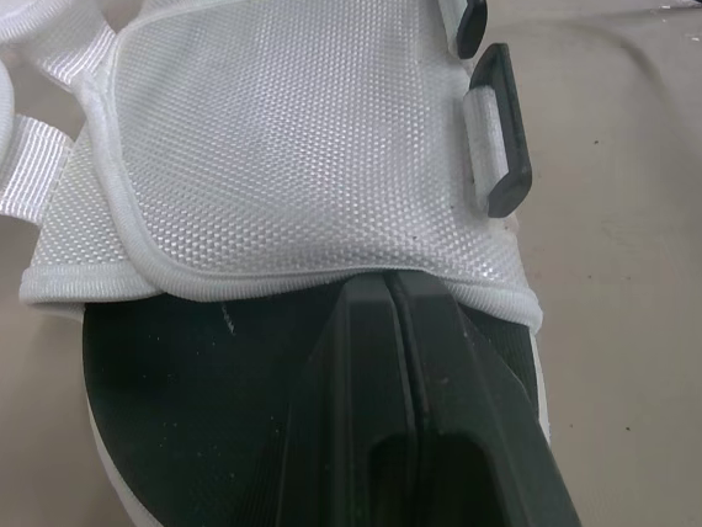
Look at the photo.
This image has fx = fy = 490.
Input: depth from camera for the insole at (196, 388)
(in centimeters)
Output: 9.7cm
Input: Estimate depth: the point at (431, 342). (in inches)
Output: 2.6in
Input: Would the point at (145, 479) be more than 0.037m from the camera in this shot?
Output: yes
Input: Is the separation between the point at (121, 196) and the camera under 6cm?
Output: no
